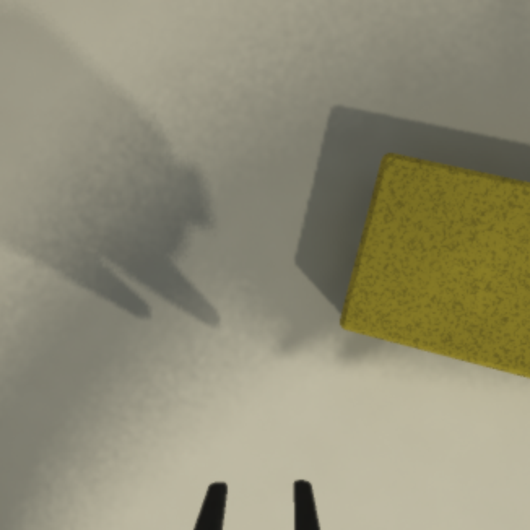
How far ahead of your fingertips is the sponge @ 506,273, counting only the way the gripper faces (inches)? 1.4 in
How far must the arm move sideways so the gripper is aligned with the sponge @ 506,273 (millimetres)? 80 mm to the right
